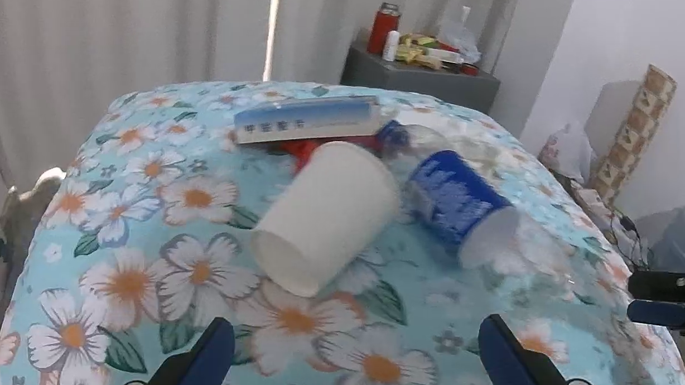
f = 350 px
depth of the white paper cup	19.8 cm
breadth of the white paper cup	5.8 cm
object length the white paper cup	9.9 cm
